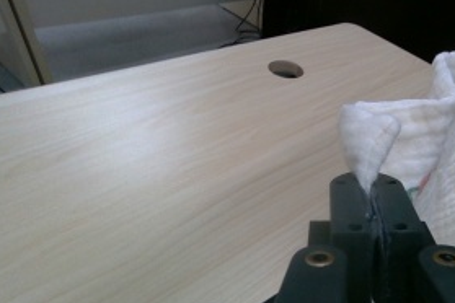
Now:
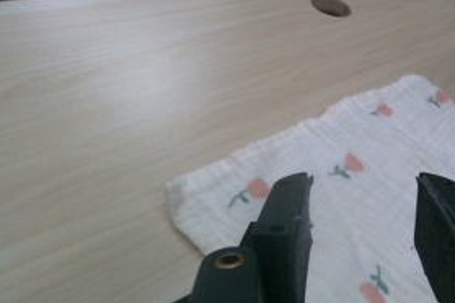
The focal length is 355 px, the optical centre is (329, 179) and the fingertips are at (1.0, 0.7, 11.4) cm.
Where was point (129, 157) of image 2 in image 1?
[112, 216]
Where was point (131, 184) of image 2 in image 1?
[114, 239]
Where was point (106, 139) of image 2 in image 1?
[93, 203]
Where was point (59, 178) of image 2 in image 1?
[54, 239]
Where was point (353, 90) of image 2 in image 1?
[303, 142]
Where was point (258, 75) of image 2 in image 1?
[221, 137]
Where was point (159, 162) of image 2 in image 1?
[137, 218]
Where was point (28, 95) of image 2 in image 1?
[26, 172]
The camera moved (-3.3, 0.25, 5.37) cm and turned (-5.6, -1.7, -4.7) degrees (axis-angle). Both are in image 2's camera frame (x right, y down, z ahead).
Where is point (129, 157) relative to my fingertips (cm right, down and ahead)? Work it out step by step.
Match in image 1: (112, 216)
Lens distortion: small
With the camera's turn undone = (112, 216) rotated by (5.6, 1.7, 4.7) degrees = (126, 164)
Parallax in y = 164 − 157 = 7 px, too small to triangulate
Depth ≈ 22.2 cm
Right of the camera = (x − centre x) × depth / focal length = (129 − 329) × 22.2 / 355 = -12.5 cm
Down from the camera = (y − centre y) × depth / focal length = (157 − 179) × 22.2 / 355 = -1.4 cm
Offset = (right, down, depth) − fingertips = (-12.5, -1.4, 22.2) − (1.0, 0.7, 11.4) = (-13.5, -2.1, 10.8) cm
If I closed now, would that point be between the fingertips? no
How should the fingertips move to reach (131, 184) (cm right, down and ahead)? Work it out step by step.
Match in image 1: (114, 239)
Lens distortion: small
With the camera's turn undone = (114, 239) rotated by (5.6, 1.7, 4.7) degrees = (127, 186)
Parallax in x = 127 − 131 = -4 px, too small to triangulate
Depth ≈ 21.1 cm
Right of the camera = (x − centre x) × depth / focal length = (131 − 329) × 21.1 / 355 = -11.8 cm
Down from the camera = (y − centre y) × depth / focal length = (184 − 179) × 21.1 / 355 = 0.3 cm
Offset = (right, down, depth) − fingertips = (-11.8, 0.3, 21.1) − (1.0, 0.7, 11.4) = (-12.8, -0.4, 9.7) cm
If I closed now, would that point be between the fingertips? no
